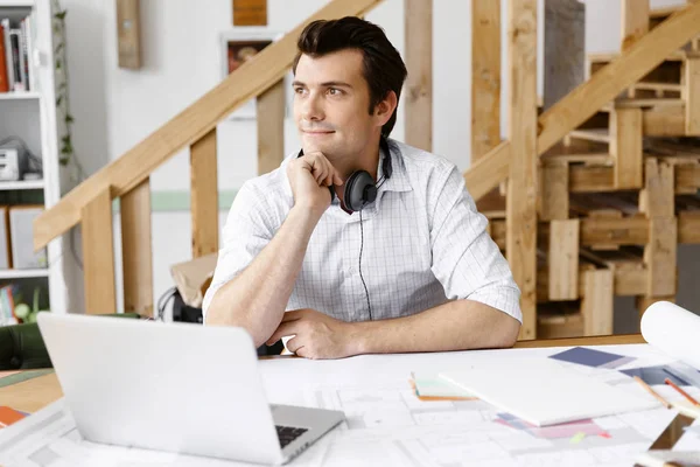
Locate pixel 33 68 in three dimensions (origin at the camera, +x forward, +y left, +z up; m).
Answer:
(3.82, 1.35, 0.71)

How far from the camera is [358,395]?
1.36 m

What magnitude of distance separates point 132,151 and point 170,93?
5.51 feet

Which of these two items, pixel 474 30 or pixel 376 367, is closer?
pixel 376 367

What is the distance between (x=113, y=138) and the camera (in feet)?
14.4

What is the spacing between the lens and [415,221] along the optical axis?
6.55 ft

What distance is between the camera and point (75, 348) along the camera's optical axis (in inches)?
44.4

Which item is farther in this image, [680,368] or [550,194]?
[550,194]

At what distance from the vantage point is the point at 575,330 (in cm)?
313

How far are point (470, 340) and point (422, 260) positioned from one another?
1.11 ft

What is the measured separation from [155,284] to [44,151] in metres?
0.94

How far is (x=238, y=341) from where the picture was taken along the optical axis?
1026 millimetres

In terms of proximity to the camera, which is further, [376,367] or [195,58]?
[195,58]

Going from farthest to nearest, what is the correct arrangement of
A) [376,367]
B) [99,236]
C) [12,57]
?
1. [12,57]
2. [99,236]
3. [376,367]

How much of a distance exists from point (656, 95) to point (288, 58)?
69.3 inches

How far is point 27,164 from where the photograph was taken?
399cm

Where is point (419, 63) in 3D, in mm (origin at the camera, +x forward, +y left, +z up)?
(3055, -238, 581)

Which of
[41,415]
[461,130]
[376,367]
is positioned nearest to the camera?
[41,415]

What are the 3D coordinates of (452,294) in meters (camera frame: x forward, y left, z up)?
(1.90, -0.22, -0.13)

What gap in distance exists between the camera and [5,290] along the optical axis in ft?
12.8

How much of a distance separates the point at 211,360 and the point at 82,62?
141 inches

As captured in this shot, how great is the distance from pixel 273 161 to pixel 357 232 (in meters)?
0.95

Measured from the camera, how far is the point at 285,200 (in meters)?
1.93
